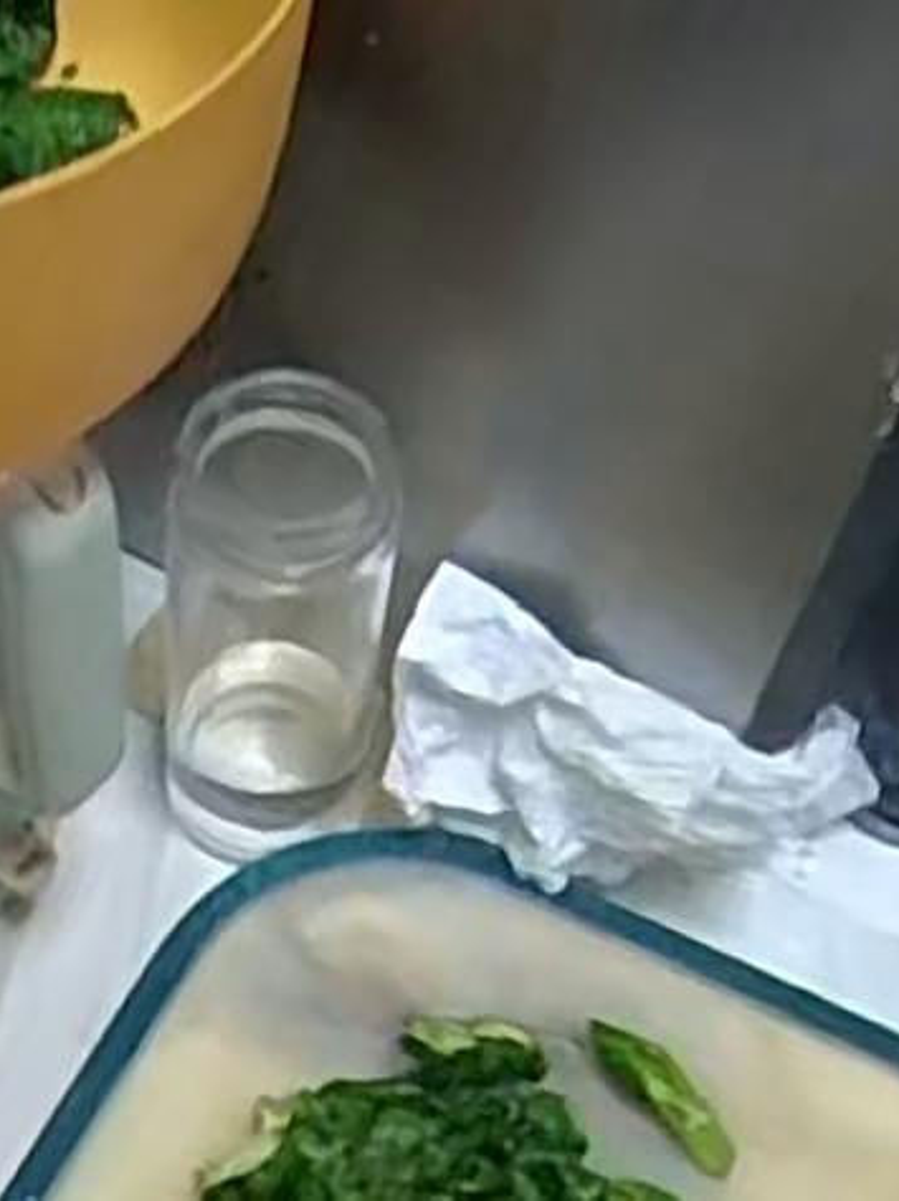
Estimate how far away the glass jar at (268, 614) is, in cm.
57.7
